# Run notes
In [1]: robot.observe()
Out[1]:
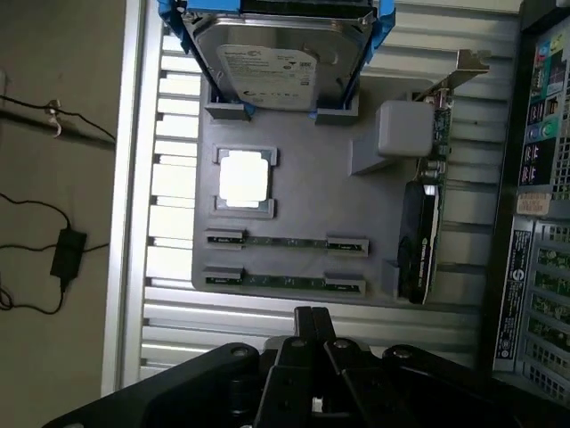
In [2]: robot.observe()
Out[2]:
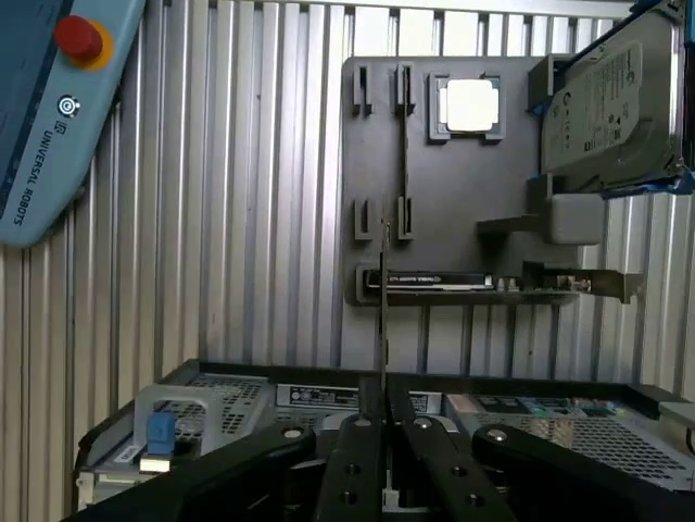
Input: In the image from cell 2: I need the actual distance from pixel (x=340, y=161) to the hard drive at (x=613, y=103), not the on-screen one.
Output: The real-world distance between pixel (x=340, y=161) and the hard drive at (x=613, y=103) is approximately 8.2 inches.
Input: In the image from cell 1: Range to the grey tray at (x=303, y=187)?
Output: In camera coordinates, the grey tray at (x=303, y=187) has a depth of 12.8 inches.
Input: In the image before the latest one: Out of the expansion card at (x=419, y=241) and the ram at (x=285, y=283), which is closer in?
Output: Of the ram at (x=285, y=283) and the expansion card at (x=419, y=241), the one nearer the lens is the expansion card.
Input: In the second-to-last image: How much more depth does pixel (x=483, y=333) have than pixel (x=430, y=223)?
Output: Taking pixel (x=430, y=223) as the reference, pixel (x=483, y=333) is farther away by 2.8 inches.
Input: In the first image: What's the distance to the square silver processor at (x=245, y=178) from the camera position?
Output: The camera is separated from the square silver processor at (x=245, y=178) by 12.3 inches.
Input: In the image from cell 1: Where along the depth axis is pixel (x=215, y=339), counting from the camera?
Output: The scene depth at pixel (x=215, y=339) is 13.4 inches.
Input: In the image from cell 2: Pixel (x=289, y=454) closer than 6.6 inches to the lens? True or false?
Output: true
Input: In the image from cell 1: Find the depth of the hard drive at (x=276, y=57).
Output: The scene depth at the hard drive at (x=276, y=57) is 8.3 inches.
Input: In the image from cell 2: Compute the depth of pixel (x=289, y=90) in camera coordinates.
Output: Pixel (x=289, y=90) lies at roughly 14.8 inches from the camera.
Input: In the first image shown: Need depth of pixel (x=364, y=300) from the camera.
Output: Measured from the camera, pixel (x=364, y=300) is 13.1 inches away.
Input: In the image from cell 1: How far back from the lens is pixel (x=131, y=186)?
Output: Pixel (x=131, y=186) has a depth from the camera of 13.3 inches.
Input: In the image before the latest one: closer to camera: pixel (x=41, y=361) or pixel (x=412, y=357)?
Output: Of pixel (x=41, y=361) and pixel (x=412, y=357), the one in front from the camera's view is pixel (x=412, y=357).
